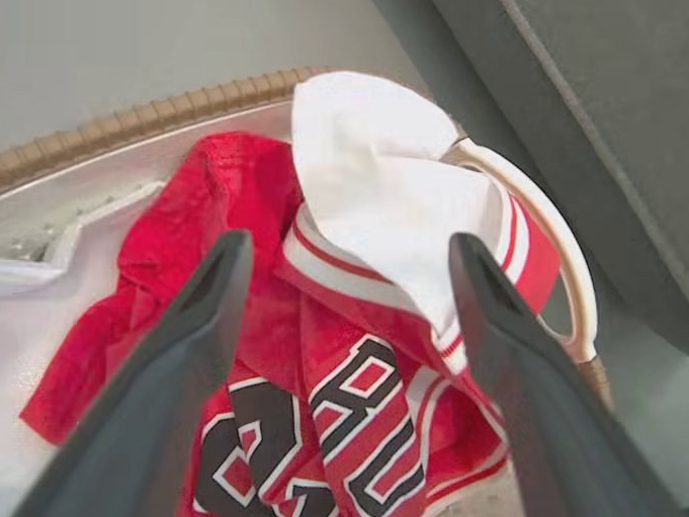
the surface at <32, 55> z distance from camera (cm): 28.8
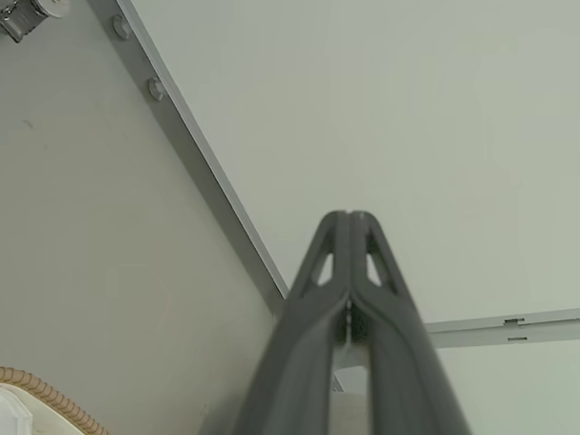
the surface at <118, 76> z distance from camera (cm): 67.9
